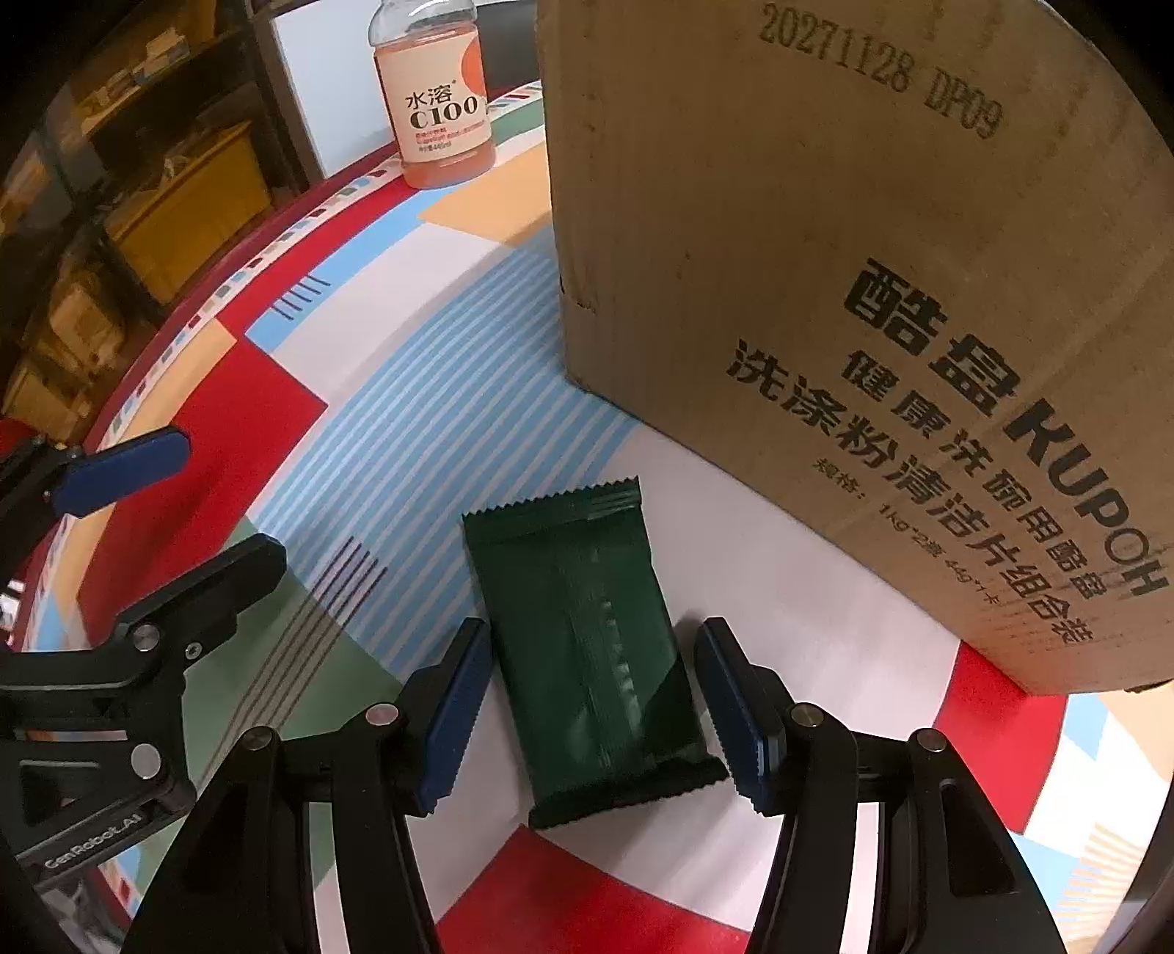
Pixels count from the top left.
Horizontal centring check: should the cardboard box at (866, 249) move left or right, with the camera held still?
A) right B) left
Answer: B
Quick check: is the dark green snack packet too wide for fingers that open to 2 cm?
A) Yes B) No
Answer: A
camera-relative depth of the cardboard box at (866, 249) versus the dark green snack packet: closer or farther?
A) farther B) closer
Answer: B
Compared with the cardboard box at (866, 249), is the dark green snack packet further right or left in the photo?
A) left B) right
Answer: A
